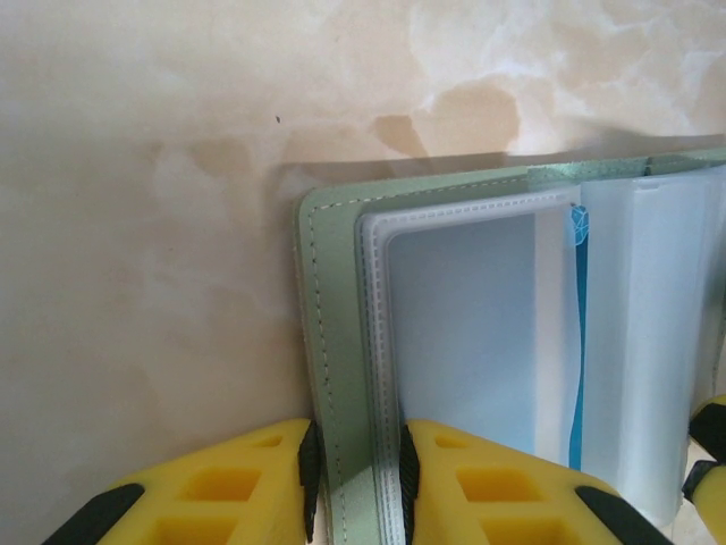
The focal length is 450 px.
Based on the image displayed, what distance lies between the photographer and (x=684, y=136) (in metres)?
0.14

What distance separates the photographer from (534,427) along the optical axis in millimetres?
117

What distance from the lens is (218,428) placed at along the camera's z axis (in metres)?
0.09

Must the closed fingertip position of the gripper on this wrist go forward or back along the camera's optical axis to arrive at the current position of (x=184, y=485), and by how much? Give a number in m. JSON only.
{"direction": "back", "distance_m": 0.029}

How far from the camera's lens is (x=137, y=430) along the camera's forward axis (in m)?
0.08

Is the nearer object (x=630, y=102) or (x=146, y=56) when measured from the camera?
(x=146, y=56)

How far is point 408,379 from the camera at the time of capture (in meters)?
0.10

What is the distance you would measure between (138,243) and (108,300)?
1.1 centimetres

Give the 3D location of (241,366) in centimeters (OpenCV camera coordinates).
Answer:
(-2.2, 1.7, 8.5)

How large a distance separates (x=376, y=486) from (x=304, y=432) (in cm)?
2.8

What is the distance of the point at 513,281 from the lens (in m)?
0.10

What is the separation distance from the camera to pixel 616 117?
123mm

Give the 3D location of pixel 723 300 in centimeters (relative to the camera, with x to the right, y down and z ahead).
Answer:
(12.6, 0.8, 15.1)

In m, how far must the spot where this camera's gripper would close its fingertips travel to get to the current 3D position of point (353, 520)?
0.02

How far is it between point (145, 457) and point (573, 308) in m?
0.10

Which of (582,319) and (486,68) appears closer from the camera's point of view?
(486,68)

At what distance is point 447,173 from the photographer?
0.328 ft

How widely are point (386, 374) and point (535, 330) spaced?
44mm

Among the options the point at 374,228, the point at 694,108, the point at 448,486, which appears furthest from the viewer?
the point at 694,108

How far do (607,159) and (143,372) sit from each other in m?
0.13

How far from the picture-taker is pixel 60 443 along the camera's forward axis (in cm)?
7.3

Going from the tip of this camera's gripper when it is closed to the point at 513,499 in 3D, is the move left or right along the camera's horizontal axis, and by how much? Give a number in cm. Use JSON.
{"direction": "right", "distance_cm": 2.4}

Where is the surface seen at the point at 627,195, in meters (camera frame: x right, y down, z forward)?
(0.071, -0.021, 0.115)

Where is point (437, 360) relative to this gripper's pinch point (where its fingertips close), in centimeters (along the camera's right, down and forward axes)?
(1.7, -1.6, 0.6)

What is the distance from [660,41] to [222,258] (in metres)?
0.14

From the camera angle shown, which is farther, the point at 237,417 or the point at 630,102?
the point at 630,102

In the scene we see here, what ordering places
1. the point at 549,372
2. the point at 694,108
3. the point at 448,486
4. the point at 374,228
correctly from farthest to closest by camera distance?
1. the point at 694,108
2. the point at 549,372
3. the point at 374,228
4. the point at 448,486
